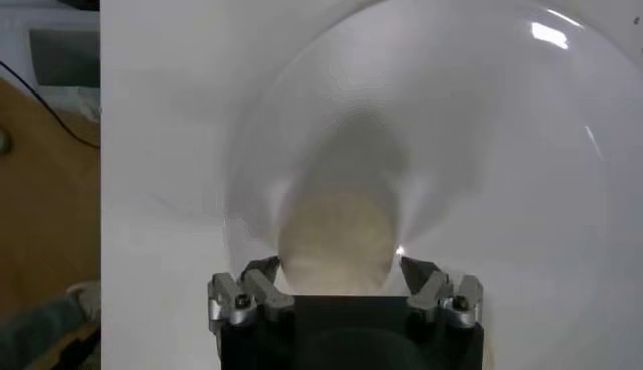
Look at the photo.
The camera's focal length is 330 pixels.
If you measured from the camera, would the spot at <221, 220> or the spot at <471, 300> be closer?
The spot at <471, 300>.
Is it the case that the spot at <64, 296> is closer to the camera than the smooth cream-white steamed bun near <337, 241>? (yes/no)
No.
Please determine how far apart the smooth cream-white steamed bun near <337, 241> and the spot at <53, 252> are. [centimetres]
120.1 cm.
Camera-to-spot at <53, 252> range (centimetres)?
105.4 cm.
